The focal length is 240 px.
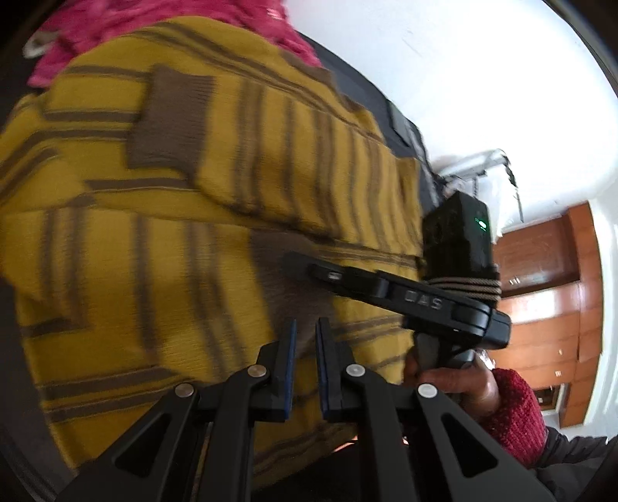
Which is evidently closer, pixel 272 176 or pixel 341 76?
pixel 272 176

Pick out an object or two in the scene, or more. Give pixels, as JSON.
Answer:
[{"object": "crumpled pink fleece garment", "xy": [115, 23]}]

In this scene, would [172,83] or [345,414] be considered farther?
[172,83]

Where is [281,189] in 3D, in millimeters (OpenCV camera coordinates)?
(-23, -61, 197)

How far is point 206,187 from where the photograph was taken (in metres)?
0.150

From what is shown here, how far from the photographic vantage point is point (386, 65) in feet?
1.337

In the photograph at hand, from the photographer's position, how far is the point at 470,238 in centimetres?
15.3

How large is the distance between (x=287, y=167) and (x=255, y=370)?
0.173 metres

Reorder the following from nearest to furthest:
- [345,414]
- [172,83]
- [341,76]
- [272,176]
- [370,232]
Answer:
[345,414] < [172,83] < [272,176] < [370,232] < [341,76]

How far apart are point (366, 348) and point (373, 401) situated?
201mm

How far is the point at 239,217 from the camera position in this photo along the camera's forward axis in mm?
173

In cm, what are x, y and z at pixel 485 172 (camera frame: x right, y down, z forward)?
(85.0, -42.1, 84.0)

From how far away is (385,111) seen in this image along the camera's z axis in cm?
51.7

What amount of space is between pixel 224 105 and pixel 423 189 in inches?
21.44

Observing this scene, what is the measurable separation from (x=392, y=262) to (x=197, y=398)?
0.296m

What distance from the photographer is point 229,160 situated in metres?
0.161

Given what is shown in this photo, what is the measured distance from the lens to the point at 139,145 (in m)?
0.112

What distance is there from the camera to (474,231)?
154mm
